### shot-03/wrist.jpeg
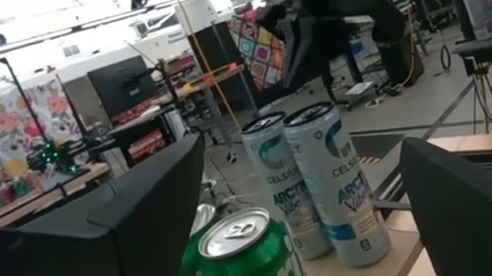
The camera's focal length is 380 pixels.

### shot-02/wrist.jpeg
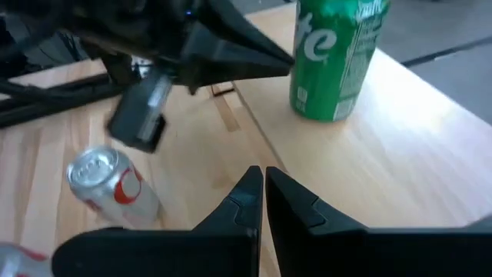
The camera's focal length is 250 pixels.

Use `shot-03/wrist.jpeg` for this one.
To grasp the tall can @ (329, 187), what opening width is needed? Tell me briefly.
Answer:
About 5.1 cm across.
